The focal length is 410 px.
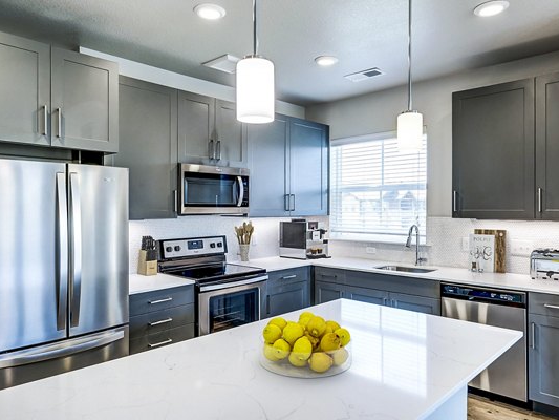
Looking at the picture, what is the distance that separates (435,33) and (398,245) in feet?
6.71

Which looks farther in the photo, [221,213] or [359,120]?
[359,120]

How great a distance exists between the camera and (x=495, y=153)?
3.24m

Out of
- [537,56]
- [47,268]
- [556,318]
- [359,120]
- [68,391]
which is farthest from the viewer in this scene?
[359,120]

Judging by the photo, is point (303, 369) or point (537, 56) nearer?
point (303, 369)

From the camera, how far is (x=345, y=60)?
10.9ft

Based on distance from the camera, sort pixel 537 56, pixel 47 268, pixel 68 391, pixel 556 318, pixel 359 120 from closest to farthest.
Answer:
pixel 68 391 → pixel 47 268 → pixel 556 318 → pixel 537 56 → pixel 359 120

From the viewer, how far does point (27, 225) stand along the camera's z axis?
2182 millimetres

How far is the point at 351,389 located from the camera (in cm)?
127

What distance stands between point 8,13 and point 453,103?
10.8ft

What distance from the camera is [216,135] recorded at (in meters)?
3.56

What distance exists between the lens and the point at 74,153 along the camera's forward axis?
9.60 feet

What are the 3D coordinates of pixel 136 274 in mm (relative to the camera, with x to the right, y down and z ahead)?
(-1139, 515, 3280)

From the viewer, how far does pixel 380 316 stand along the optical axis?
6.87 ft

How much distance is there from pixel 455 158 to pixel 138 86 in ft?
8.55

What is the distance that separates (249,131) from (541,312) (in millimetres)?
2720

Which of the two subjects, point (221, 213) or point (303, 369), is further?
point (221, 213)

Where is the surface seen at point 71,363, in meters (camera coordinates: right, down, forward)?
(-1.19, 0.88, 2.35)

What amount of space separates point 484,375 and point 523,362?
1.00 feet

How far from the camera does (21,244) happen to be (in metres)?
2.15

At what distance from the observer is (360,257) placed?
447 cm

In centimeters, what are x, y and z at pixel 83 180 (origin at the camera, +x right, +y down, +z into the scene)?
(-115, -18, 240)

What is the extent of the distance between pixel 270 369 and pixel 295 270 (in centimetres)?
259
